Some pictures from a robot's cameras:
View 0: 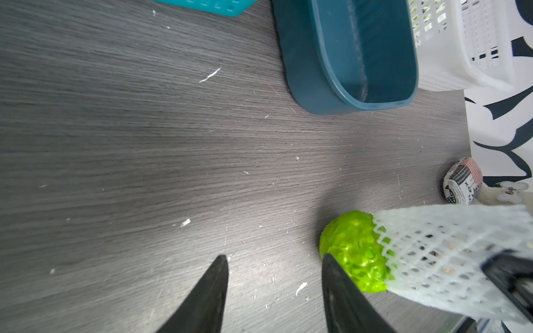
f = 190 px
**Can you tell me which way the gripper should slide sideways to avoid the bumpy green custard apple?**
left

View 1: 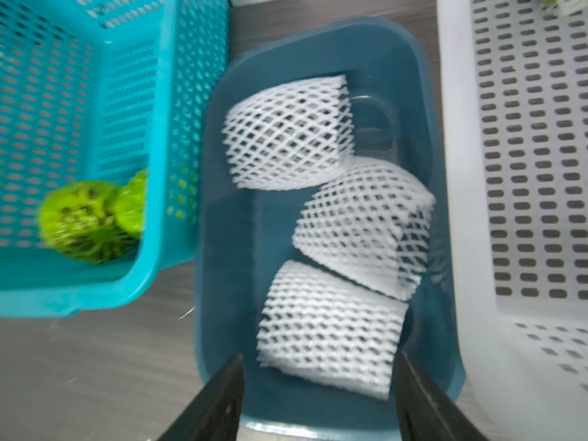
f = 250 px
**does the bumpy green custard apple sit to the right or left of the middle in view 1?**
left

